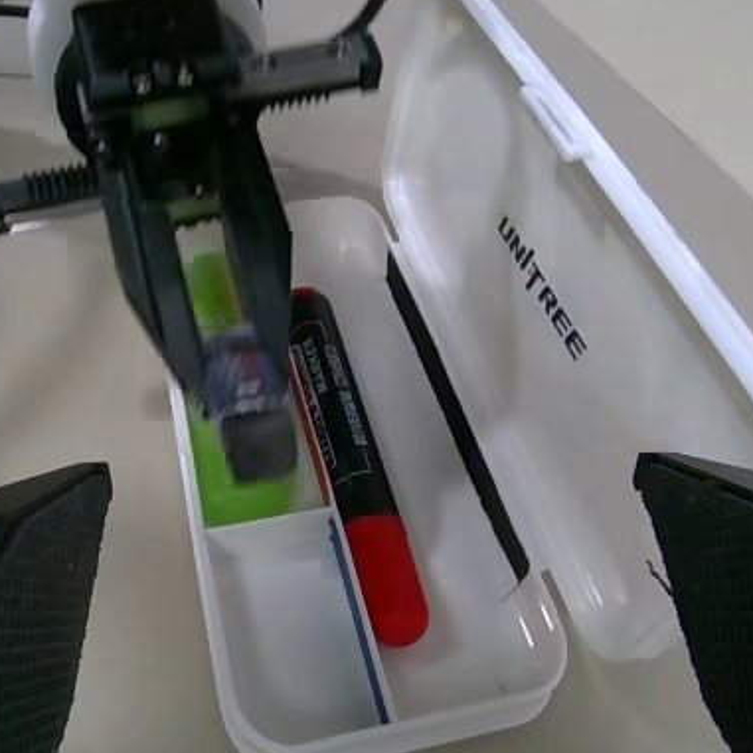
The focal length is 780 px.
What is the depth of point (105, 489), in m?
0.104
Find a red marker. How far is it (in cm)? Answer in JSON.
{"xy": [344, 449], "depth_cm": 21.9}
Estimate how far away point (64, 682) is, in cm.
8.5
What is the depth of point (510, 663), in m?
0.195
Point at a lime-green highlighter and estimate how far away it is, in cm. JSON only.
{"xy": [230, 501], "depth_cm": 21.4}
